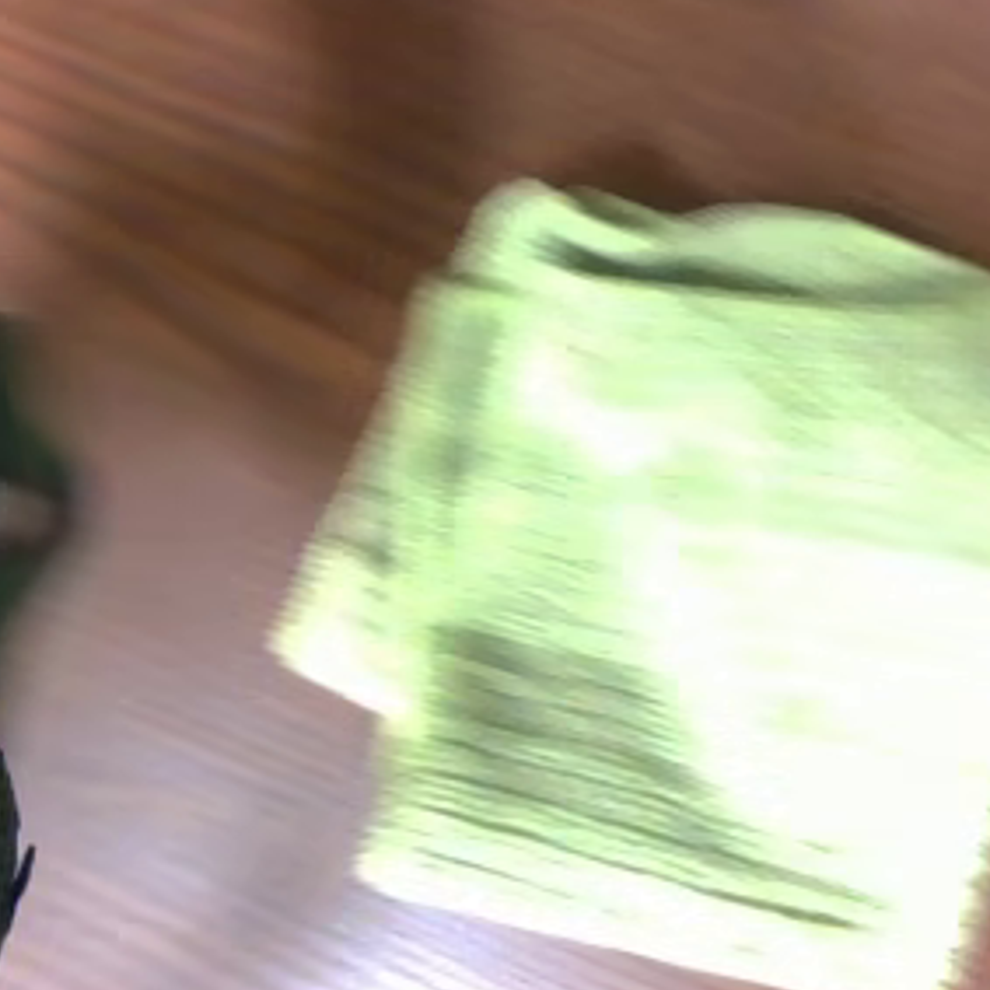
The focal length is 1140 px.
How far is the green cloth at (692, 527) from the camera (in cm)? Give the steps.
Real size ≈ 17.0 cm
Edge pixels: (594, 944), (768, 208)
Size in the image = sqrt((768 - 594)^2 + (944 - 208)^2) = 756 px
Depth = focal length * real size / size in the image = 1140 * 17.0 / 756 = 25.6 cm
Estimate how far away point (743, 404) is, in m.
0.264
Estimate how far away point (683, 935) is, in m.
0.239
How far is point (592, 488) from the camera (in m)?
0.263
